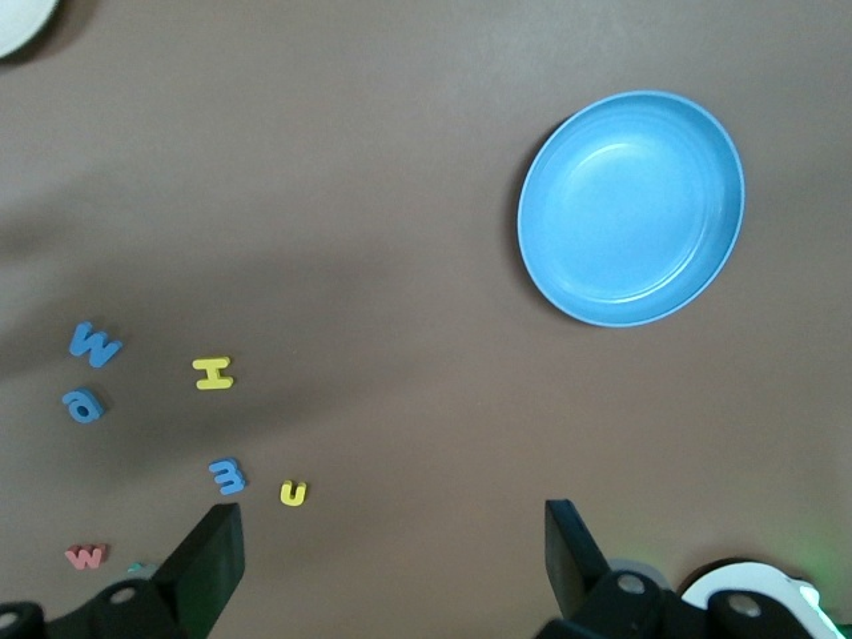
Question: Quick one: is the blue plate seen at (x=631, y=207) under 0.3 m wide?
Answer: Yes

Question: i need the depth for the blue plate seen at (x=631, y=207)
Answer: It's 0.453 m away.

